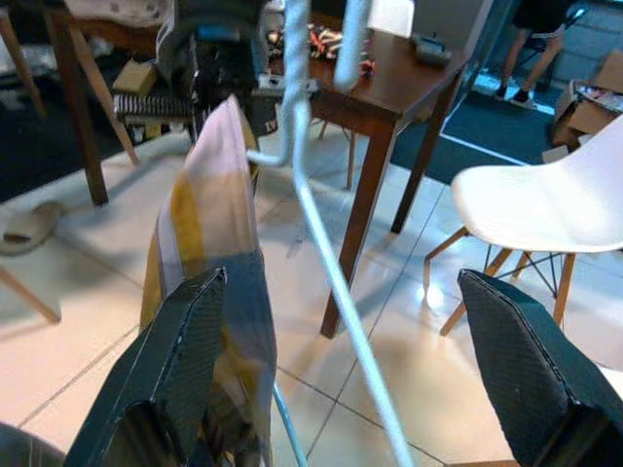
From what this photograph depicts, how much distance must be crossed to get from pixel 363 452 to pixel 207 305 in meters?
0.958

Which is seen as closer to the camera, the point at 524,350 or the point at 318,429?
the point at 524,350

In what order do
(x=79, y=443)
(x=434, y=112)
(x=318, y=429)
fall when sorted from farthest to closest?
1. (x=434, y=112)
2. (x=318, y=429)
3. (x=79, y=443)

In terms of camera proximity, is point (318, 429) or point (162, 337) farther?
point (318, 429)

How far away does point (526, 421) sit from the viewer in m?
0.076

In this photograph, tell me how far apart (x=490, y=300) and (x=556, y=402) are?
28mm

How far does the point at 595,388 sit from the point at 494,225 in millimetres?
1005

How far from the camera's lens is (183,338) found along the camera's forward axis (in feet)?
0.257

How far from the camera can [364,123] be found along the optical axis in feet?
2.522

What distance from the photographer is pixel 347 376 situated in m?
1.038

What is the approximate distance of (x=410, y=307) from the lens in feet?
4.093

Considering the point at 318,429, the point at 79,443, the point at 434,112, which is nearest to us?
the point at 79,443

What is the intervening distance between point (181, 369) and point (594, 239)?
3.649 feet

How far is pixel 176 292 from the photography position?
0.090m

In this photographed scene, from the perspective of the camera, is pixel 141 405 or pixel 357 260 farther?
pixel 357 260

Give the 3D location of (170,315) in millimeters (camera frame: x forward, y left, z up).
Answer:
(82, 29, -19)

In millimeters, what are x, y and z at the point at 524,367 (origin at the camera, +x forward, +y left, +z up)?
(77, -42, -28)

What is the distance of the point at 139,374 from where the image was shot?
7.1cm

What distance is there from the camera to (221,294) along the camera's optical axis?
0.342 feet

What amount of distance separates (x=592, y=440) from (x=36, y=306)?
1202mm

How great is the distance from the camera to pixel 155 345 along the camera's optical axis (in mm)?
76

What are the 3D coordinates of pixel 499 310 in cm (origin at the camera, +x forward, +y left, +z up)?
(8.9, -4.2, -1.9)
